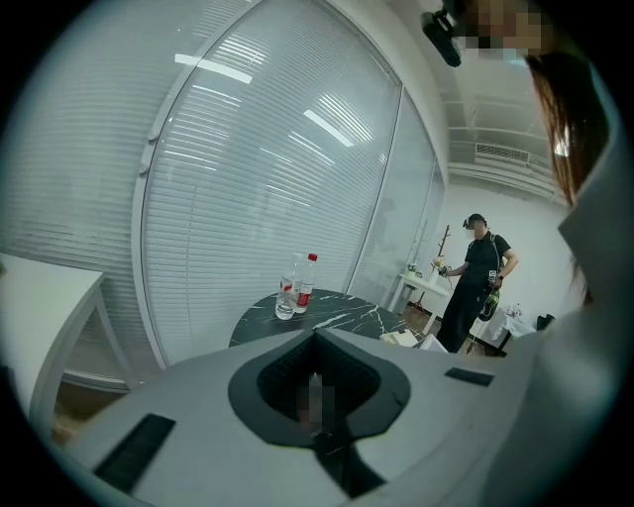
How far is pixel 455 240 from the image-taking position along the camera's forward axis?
6.972 ft

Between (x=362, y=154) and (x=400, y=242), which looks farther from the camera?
(x=400, y=242)

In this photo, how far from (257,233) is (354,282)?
774 millimetres

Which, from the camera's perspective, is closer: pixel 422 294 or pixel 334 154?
pixel 334 154

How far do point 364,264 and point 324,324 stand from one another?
2.153 ft

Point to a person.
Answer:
[476,280]

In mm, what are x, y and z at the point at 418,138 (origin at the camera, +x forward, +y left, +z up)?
(1051, -965, 1103)

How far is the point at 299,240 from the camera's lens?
68.5 cm

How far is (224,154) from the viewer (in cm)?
38.7

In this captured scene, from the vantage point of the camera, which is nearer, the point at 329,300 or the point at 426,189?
the point at 329,300

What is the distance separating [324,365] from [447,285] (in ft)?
10.539

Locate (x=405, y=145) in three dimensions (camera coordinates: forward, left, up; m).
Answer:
(0.942, -0.709, 0.873)

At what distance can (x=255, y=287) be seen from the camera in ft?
2.047

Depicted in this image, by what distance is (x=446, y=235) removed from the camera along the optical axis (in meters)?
2.164

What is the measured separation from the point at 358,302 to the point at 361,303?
0.017 metres

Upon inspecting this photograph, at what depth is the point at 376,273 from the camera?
1253mm

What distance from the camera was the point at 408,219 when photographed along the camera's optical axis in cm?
133.7

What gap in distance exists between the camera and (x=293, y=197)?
0.596 meters
